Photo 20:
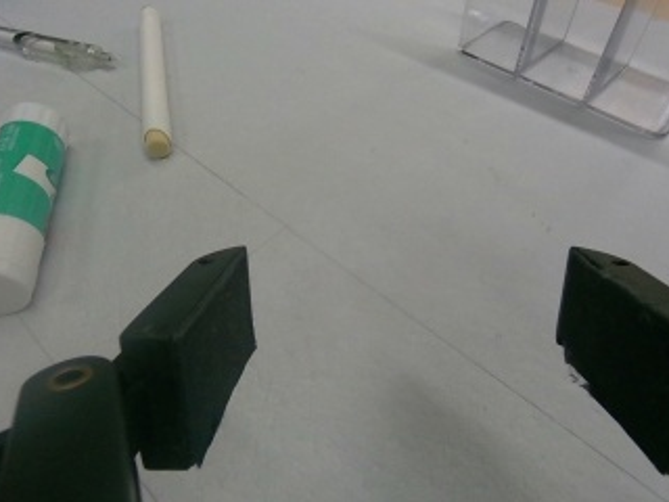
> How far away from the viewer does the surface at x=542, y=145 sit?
21.6cm
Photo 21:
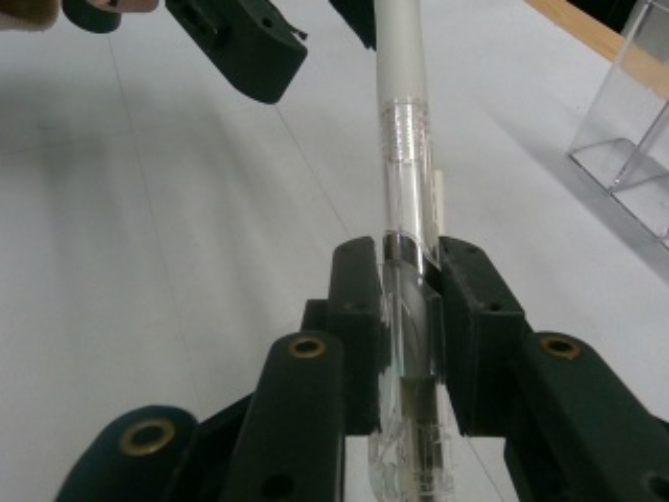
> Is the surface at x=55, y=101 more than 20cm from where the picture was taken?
yep
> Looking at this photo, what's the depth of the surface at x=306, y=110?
31.4cm
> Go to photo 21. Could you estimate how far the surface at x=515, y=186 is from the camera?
27.2cm
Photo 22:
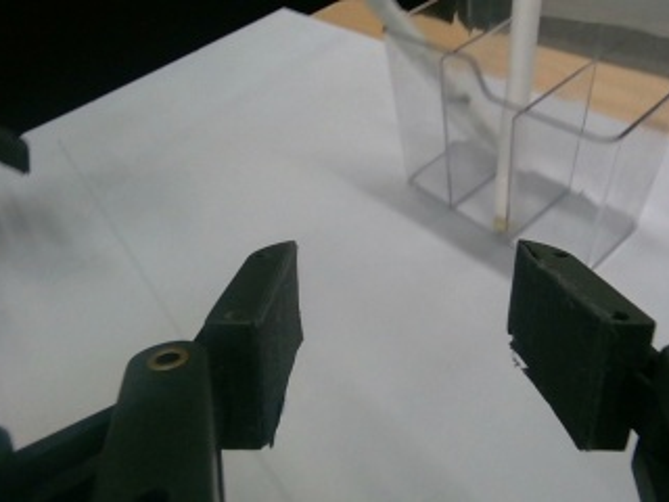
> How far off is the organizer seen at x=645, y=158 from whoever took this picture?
18.2cm
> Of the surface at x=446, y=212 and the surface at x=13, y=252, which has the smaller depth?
the surface at x=446, y=212
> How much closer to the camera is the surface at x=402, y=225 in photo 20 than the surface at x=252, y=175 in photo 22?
15.5cm
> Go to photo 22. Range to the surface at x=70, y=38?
64.3cm
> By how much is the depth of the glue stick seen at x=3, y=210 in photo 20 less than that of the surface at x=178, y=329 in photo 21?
3.7cm
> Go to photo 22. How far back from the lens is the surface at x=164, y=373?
6.6cm
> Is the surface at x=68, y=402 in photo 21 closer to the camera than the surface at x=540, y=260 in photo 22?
nope
